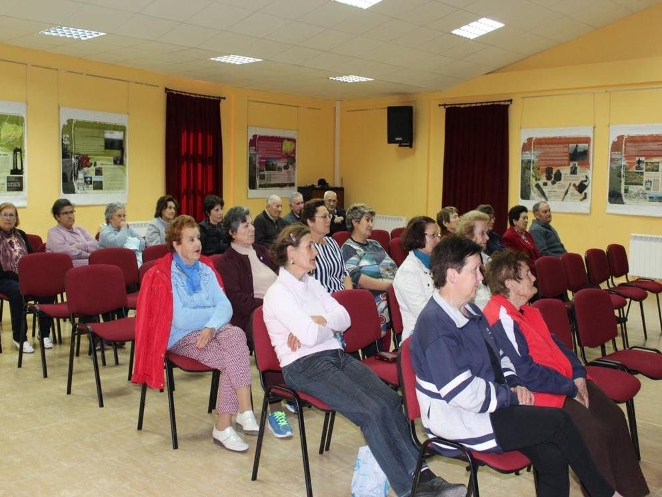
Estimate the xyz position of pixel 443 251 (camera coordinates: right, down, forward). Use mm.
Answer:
(447, 11, 2661)

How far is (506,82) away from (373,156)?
293 cm

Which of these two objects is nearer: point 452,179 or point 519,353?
point 519,353

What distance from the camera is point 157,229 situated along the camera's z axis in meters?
6.61

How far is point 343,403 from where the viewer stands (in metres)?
2.92

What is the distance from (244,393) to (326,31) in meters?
5.30

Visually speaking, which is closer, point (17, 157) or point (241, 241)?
point (241, 241)

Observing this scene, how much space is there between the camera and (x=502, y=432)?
8.04ft

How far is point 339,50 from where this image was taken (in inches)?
336

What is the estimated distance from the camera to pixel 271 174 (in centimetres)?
1164

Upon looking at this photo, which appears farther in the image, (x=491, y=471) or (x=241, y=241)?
(x=241, y=241)

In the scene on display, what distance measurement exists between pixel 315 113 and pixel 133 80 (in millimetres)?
3893

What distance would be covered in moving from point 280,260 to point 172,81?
7363 millimetres

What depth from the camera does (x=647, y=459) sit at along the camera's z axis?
348 centimetres

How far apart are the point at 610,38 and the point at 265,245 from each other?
609 cm

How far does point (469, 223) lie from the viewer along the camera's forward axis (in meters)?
4.42

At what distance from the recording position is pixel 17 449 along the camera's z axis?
345 centimetres

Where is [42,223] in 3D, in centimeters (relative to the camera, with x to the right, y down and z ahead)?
(-367, -31, 853)

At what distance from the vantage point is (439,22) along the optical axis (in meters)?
7.83

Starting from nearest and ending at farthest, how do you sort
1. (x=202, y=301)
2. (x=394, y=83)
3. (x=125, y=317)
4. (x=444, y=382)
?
(x=444, y=382) < (x=202, y=301) < (x=125, y=317) < (x=394, y=83)

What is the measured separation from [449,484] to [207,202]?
450 cm

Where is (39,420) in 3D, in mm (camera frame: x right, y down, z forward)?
(-1684, 992, 3863)

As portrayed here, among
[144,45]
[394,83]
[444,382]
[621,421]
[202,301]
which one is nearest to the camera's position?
[444,382]
